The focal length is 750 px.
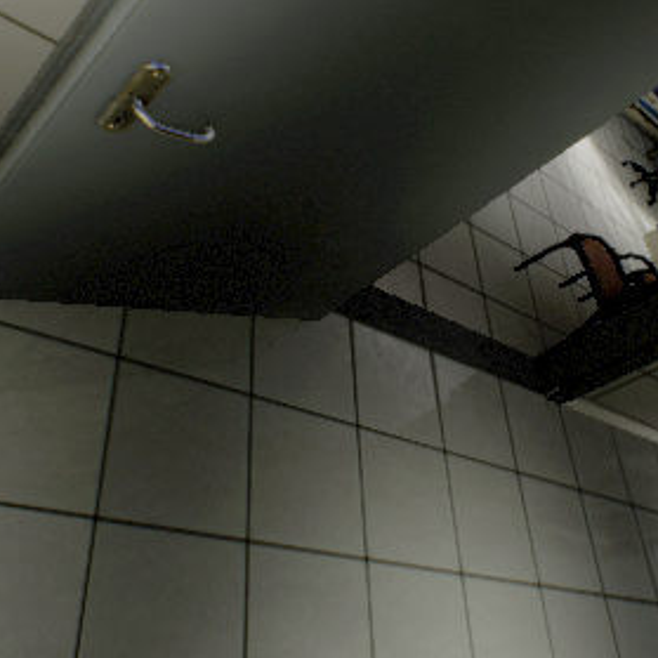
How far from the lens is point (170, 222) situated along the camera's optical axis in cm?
211

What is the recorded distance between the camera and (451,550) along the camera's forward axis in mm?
3083

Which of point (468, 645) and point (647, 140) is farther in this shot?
point (647, 140)

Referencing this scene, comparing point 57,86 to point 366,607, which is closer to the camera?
point 57,86

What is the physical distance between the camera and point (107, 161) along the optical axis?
1.78 meters

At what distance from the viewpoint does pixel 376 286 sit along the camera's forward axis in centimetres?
350

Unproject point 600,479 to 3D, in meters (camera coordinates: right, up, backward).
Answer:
(1.47, -0.79, -4.05)

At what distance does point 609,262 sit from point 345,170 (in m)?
2.74

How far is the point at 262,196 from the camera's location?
210cm

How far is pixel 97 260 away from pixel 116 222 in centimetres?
21

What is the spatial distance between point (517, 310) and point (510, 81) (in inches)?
100

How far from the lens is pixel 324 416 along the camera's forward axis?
116 inches

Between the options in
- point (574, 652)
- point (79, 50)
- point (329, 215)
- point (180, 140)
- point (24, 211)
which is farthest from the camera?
point (574, 652)

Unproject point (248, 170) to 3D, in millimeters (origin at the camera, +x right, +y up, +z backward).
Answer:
(-203, 422, -1962)

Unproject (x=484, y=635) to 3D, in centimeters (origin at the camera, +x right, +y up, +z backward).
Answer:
(61, -115, -300)

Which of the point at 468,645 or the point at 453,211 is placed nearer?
the point at 453,211

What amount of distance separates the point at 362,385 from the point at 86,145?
1.72m

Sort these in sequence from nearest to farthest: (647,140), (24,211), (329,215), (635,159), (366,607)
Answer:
1. (24,211)
2. (329,215)
3. (366,607)
4. (635,159)
5. (647,140)

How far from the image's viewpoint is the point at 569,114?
208 centimetres

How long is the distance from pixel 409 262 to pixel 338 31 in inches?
89.5

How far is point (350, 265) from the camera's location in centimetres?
267

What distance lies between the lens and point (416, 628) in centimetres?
280

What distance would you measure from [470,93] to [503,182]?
565mm
